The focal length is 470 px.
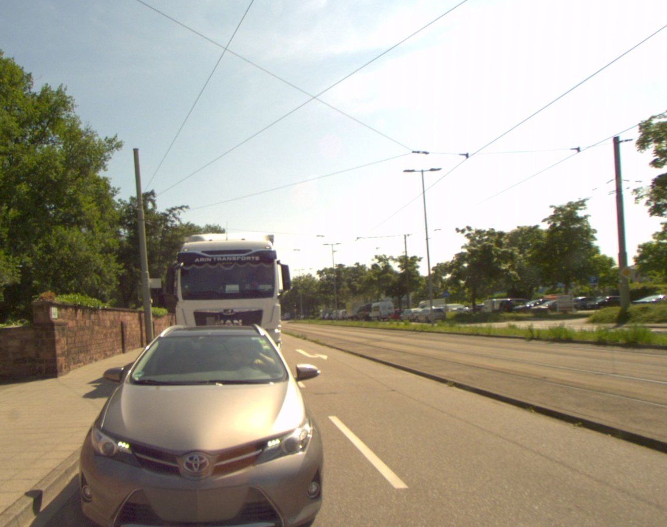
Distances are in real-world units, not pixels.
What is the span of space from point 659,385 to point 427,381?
4.01 metres

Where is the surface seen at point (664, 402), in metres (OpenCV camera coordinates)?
(4.95, 2.23, 8.26)

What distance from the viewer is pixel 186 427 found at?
301cm

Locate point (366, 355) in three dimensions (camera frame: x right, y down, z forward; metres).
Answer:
(1.02, 3.41, 17.49)

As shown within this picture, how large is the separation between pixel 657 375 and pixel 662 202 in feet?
56.7

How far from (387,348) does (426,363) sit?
572 cm

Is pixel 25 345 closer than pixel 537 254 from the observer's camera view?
Yes

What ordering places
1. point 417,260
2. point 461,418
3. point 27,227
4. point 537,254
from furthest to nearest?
point 417,260 > point 537,254 > point 27,227 > point 461,418

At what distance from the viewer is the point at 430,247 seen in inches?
1240

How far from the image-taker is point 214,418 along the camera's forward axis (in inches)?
127

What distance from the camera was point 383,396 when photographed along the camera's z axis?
31.4ft

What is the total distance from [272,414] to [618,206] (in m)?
32.1

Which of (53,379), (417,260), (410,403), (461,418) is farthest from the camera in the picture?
(417,260)

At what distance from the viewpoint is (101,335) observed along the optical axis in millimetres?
15513

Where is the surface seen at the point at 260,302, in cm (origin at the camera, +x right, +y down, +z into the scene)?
(-175, 90, 1047)

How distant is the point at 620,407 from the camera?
800 centimetres

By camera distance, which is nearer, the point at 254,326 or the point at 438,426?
the point at 438,426

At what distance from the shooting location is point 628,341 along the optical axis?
601 inches

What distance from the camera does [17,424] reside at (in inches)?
248

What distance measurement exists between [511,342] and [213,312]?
1380 centimetres

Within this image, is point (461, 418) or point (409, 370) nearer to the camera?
point (461, 418)

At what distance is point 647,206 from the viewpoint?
82.5ft

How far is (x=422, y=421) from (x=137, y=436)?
5.37m
